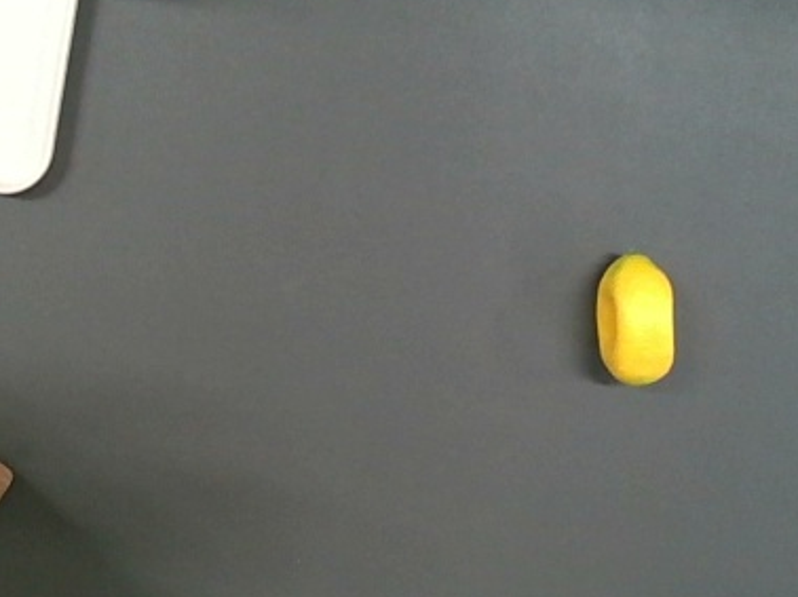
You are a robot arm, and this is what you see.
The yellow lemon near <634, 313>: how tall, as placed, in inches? 1.9in
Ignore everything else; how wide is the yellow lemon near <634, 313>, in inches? 1.8in
